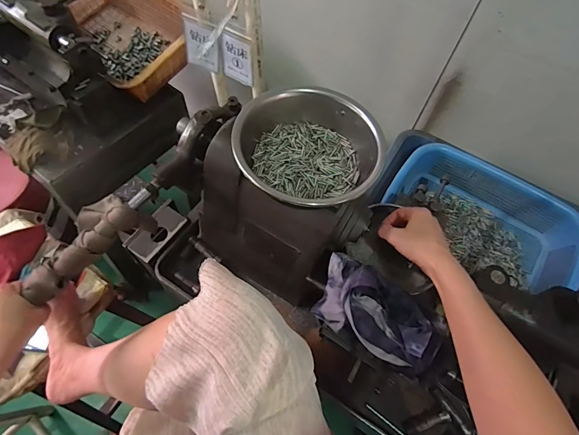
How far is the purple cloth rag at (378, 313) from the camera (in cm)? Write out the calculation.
Opposite edges: (326, 283), (438, 350)
Physical span ≈ 16.1 cm
Span in the image = √((438 − 326)² + (350 − 283)²) = 131 px
Focal length ≈ 370 px
Depth = focal length × physical span ÷ span in the image = 370 × 16.1 ÷ 131 = 45.5 cm
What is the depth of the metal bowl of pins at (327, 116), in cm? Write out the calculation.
Opposite edges: (230, 145), (385, 145)
Physical span ≈ 19.1 cm
Span in the image = 385 − 230 = 155 px
Depth = focal length × physical span ÷ span in the image = 370 × 19.1 ÷ 155 = 45.6 cm
